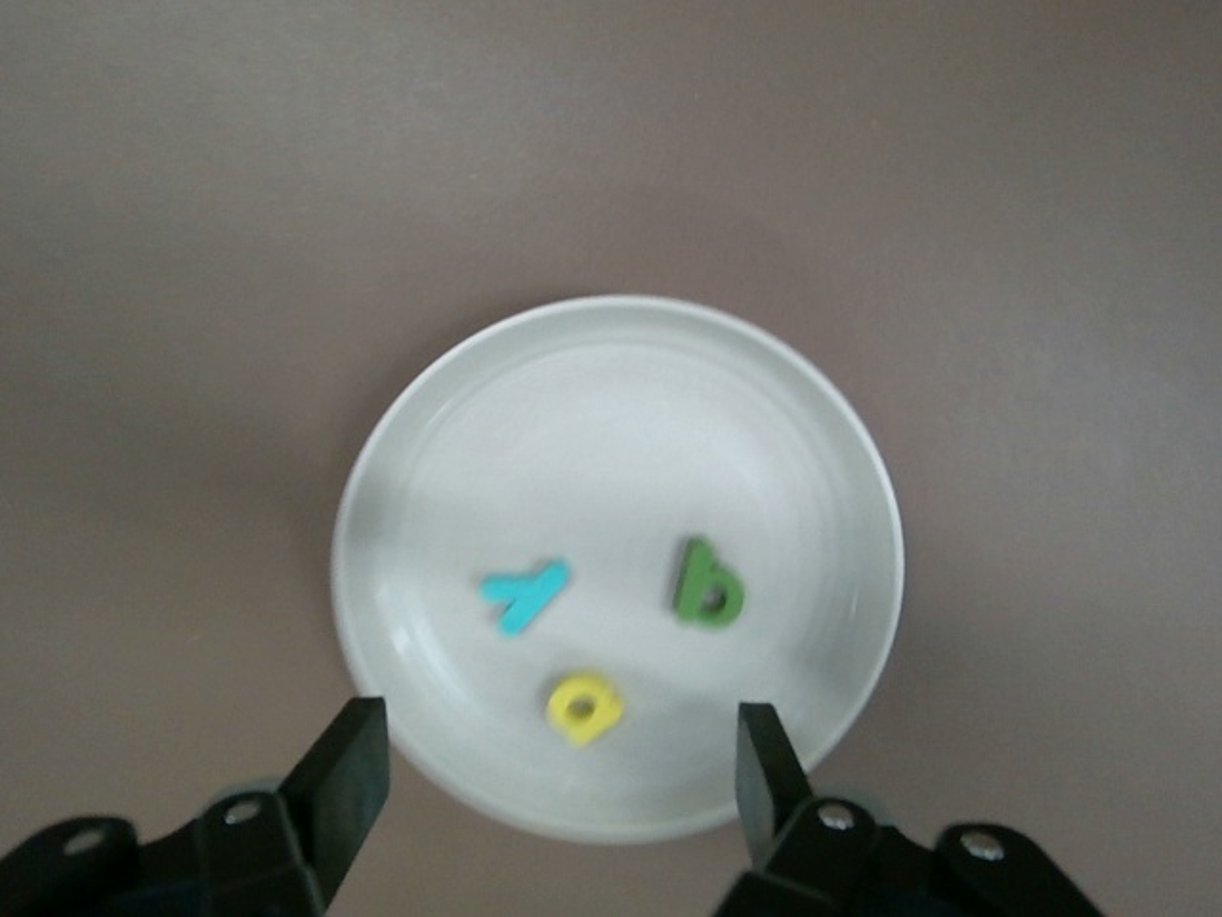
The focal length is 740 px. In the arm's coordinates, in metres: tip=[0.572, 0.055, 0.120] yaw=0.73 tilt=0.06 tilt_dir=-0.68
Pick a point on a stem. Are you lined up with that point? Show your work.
Stem: at (707, 585)
Where the gripper would land: (581, 567)
Gap right in the image: about 0.047 m
Gap up in the image: about -0.007 m
Image right, in the arm's axes = (cos(yaw), sin(yaw)) = (cos(0.73), sin(0.73)) = (0.745, 0.667)
Image up, in the arm's axes = (-sin(yaw), cos(yaw)) = (-0.667, 0.745)
Move = gap right * image right + gap up * image up = 0.047 * (0.745, 0.667) + (-0.007) * (-0.667, 0.745) = (0.040, 0.026) m
Target = tip + move = (0.572, 0.055) + (0.040, 0.026) = (0.612, 0.081) m
Length of the move = sqrt(0.040^2 + 0.026^2) = 0.048 m
Lined up (within 0.02 m)? 0.048 >= 0.02, so no
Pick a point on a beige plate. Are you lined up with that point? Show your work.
Beige plate: at (478, 383)
Where the gripper would land: (581, 567)
Gap right in the image: about -0.034 m
Gap up in the image: about 0.070 m
Image right, in the arm's axes = (cos(yaw), sin(yaw)) = (cos(0.73), sin(0.73)) = (0.745, 0.667)
Image up, in the arm's axes = (-sin(yaw), cos(yaw)) = (-0.667, 0.745)
Move = gap right * image right + gap up * image up = -0.034 * (0.745, 0.667) + 0.070 * (-0.667, 0.745) = (-0.072, 0.029) m
Target = tip + move = (0.572, 0.055) + (-0.072, 0.029) = (0.500, 0.084) m
Length of the move = sqrt((-0.072)^2 + 0.029^2) = 0.078 m
Lined up (within 0.02 m)? 0.078 >= 0.02, so no
